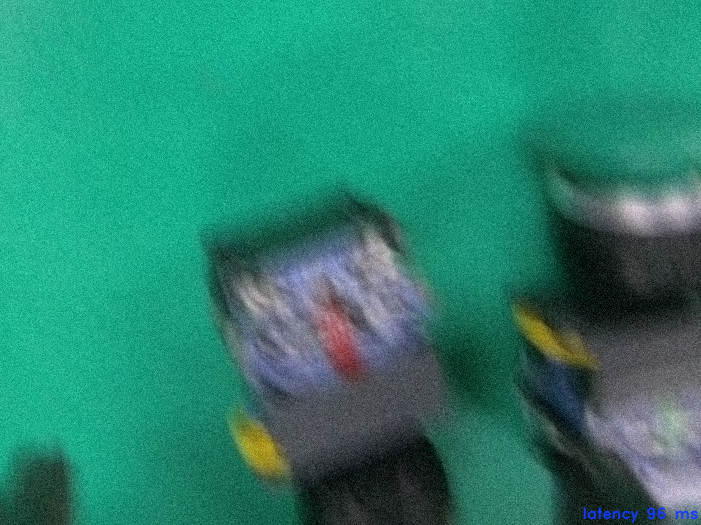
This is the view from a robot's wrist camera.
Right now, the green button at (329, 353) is 26 mm from the gripper tips.
